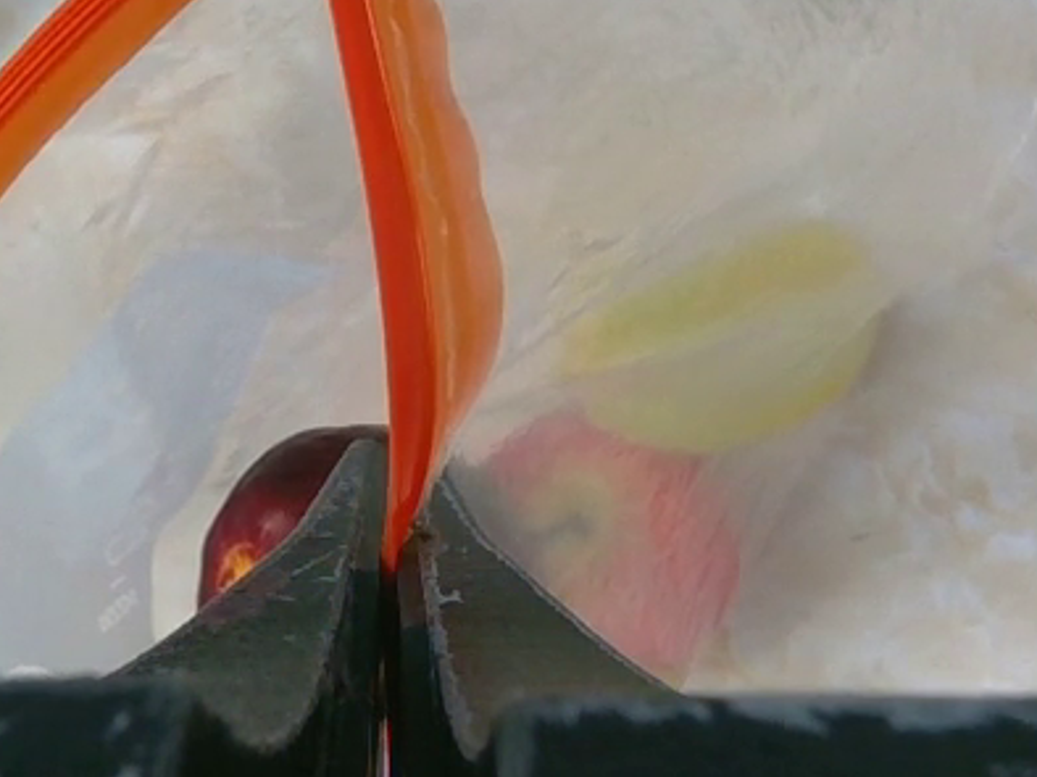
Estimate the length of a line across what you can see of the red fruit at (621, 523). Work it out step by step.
True size ≈ 8.6 cm
Edge pixels: (515, 434), (725, 610)
Apparent size = √((725 - 515)² + (610 - 434)²) = 274 px
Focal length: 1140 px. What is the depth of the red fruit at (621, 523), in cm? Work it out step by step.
Depth = focal length · true size / apparent size = 1140 · 8.6 / 274 = 35.8 cm
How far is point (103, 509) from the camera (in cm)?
44.1
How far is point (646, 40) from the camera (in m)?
0.396
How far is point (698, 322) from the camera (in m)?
0.372
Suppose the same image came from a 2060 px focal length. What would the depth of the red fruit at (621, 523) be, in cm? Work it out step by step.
Depth = focal length · true size / apparent size = 2060 · 8.6 / 274 = 64.7 cm
